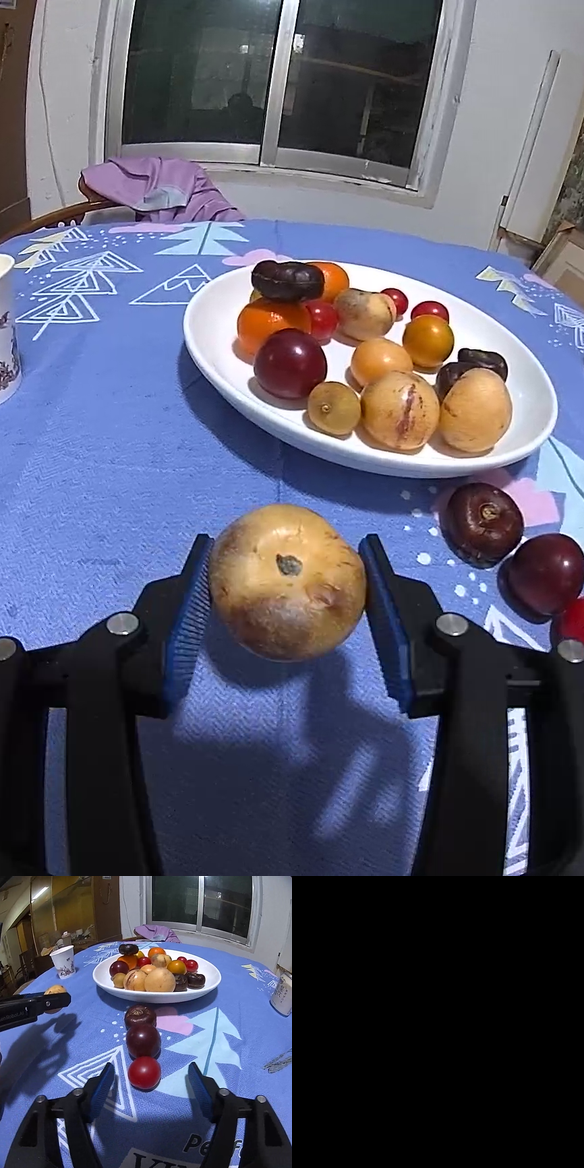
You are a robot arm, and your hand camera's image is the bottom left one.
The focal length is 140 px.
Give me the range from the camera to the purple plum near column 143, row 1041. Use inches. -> 5.3 inches
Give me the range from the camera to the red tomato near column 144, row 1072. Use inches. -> 4.6 inches
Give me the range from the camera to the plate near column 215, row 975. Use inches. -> 9.6 inches
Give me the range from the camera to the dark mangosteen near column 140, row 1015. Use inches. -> 6.9 inches
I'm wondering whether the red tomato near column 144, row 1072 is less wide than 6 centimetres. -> yes
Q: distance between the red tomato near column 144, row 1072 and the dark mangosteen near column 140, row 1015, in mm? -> 81 millimetres
